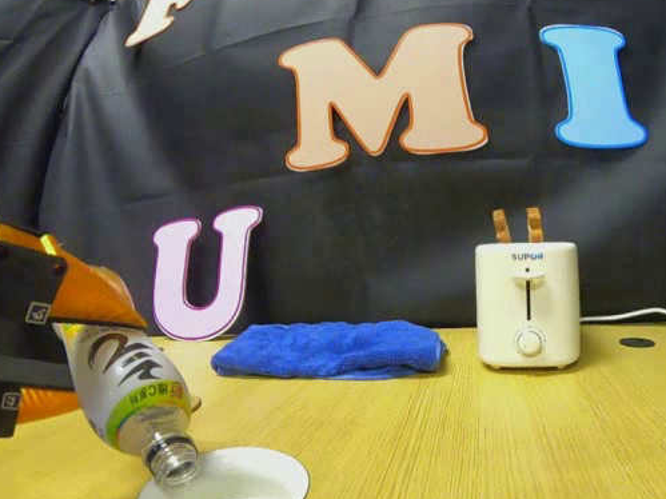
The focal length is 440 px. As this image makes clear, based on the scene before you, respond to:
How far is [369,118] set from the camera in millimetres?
782

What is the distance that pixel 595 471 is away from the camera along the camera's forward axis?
0.699ft

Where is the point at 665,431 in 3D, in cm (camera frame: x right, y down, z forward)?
(27.2, 16.0, 24.1)

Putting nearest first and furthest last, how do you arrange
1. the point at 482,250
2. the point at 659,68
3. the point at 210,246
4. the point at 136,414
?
the point at 136,414 < the point at 482,250 < the point at 659,68 < the point at 210,246

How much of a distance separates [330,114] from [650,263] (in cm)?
68.1

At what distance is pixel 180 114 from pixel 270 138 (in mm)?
292

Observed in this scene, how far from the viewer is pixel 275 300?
0.891 m

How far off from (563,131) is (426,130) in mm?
251

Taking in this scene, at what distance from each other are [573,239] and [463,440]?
1.734ft

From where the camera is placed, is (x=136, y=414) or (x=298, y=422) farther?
(x=298, y=422)

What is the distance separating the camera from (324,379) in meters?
0.528

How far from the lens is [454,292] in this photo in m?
0.757

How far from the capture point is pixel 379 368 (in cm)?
52.5

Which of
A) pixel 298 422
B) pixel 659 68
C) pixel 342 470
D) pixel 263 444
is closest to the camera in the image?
pixel 342 470

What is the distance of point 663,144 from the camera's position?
1.970 feet

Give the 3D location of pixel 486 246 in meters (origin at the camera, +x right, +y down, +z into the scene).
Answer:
(0.189, -0.009, 0.510)

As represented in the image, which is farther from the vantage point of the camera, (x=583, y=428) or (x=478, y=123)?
(x=478, y=123)

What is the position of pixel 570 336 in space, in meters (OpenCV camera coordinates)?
(0.288, 0.113, 0.452)

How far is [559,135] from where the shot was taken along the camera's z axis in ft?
2.237

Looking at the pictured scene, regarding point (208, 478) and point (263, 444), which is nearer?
point (208, 478)

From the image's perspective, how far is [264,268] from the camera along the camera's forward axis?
0.894 meters

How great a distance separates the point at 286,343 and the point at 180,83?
806mm

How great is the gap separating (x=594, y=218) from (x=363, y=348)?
48.8 centimetres
